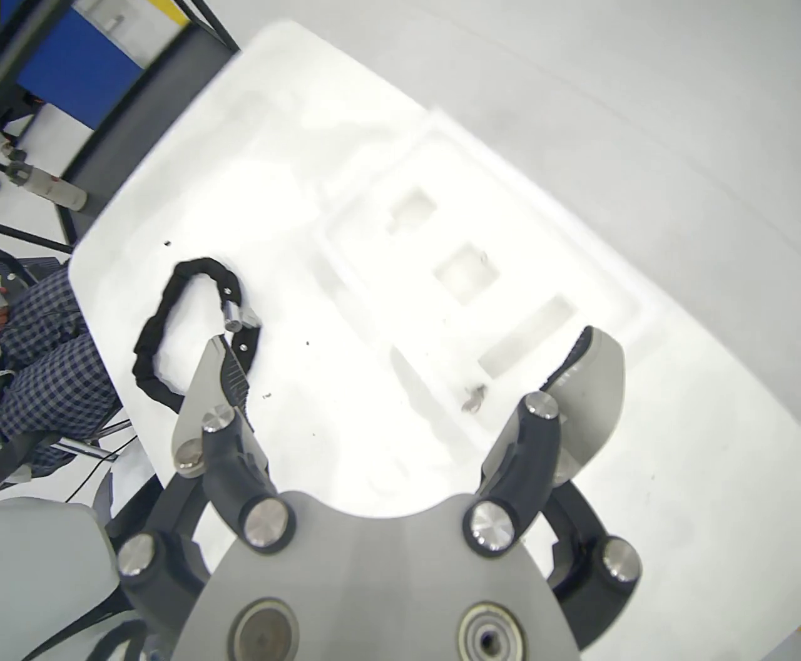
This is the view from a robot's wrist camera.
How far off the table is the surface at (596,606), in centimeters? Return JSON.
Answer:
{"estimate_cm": 25.0}
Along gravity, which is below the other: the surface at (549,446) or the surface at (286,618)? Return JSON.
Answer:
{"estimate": "surface at (549,446)"}
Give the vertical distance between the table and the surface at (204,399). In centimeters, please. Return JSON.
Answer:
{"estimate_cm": 24.8}
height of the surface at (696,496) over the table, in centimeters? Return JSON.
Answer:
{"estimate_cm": 0.0}
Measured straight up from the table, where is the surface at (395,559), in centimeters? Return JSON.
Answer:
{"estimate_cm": 26.7}
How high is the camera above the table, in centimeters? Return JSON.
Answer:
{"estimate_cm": 32.5}
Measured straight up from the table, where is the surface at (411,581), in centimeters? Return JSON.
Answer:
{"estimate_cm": 26.9}
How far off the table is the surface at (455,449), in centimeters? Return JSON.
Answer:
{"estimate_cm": 0.0}
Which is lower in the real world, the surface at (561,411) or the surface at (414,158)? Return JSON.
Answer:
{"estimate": "surface at (414,158)"}
